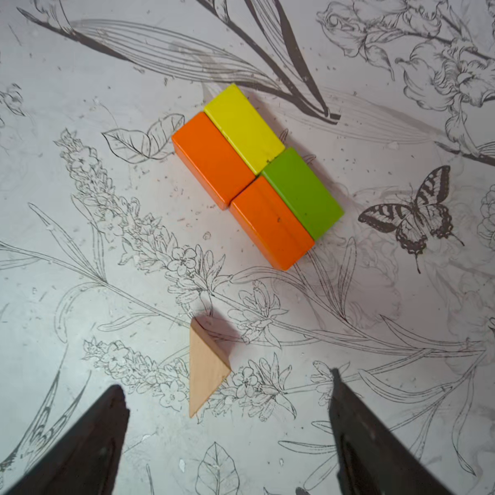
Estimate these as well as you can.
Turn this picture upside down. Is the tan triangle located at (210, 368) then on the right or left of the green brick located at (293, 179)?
right
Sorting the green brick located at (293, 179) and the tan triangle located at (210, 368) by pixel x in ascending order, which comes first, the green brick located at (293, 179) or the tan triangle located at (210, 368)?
the tan triangle
